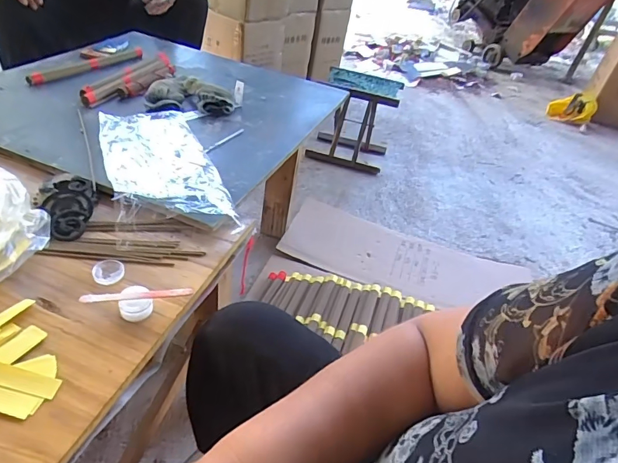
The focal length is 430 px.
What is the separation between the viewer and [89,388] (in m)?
0.41

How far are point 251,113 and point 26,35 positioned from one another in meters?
0.79

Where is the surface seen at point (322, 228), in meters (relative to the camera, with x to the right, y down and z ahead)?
(0.039, -0.010, 1.326)

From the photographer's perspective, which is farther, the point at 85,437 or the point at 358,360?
the point at 85,437

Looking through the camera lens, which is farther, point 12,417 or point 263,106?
point 263,106

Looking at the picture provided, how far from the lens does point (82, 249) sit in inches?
21.93

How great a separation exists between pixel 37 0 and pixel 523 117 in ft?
7.24

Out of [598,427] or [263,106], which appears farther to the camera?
[263,106]

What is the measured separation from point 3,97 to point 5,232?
51.3cm

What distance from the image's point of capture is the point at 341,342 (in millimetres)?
886

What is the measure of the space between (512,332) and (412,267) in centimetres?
103.5

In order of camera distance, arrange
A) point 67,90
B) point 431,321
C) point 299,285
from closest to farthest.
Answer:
point 431,321
point 67,90
point 299,285

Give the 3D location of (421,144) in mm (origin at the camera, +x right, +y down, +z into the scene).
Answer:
(489, -379, 1911)

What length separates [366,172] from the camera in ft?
5.33

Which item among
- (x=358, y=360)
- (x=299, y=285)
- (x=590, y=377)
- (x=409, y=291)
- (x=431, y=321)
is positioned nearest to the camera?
(x=590, y=377)

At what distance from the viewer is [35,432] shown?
14.69 inches

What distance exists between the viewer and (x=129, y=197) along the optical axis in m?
0.58

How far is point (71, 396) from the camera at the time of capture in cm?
40.6

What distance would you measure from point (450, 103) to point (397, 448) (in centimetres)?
227.0

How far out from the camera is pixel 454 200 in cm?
158.6

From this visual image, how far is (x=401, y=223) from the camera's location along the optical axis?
1436mm

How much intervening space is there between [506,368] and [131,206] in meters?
0.49

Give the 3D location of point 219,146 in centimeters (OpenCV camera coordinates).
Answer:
(-16.6, -15.8, 78.7)
